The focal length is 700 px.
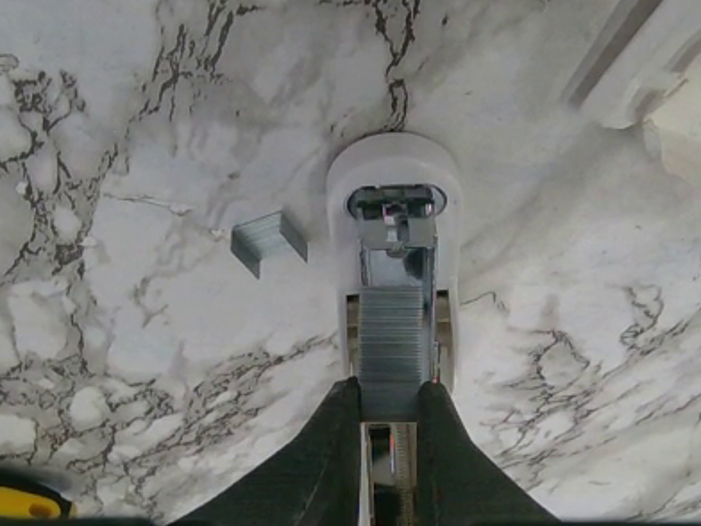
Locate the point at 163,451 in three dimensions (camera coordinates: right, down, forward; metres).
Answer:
(-0.061, 0.063, 0.235)

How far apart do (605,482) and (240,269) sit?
0.185 metres

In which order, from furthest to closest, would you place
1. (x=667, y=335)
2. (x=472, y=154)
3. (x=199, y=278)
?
(x=667, y=335)
(x=199, y=278)
(x=472, y=154)

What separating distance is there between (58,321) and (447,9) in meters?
0.121

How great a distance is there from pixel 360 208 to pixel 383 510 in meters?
0.060

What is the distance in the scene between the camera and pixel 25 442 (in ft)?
0.746

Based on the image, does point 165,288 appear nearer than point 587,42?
No

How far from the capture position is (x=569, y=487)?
10.72 inches

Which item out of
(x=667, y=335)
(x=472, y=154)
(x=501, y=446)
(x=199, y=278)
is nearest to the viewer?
(x=472, y=154)

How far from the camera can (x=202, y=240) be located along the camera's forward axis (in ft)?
0.520

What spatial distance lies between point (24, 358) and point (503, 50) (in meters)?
0.145

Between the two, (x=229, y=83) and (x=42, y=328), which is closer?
(x=229, y=83)

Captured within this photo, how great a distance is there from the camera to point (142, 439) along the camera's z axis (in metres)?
0.228

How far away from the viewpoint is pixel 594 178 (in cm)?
14.5

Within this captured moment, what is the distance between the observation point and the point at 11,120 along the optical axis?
0.439 ft

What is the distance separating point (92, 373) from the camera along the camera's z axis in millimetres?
198

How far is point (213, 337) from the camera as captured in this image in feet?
0.611

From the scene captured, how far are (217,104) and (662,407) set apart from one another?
6.87 inches

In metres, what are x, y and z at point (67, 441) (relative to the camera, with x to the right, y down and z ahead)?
(-0.089, 0.056, 0.227)

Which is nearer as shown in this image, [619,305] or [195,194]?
[195,194]

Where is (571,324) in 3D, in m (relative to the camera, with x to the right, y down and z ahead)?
(0.060, 0.017, 0.186)

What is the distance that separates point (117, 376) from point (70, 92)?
0.094 metres

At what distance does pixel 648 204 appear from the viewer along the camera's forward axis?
0.151m
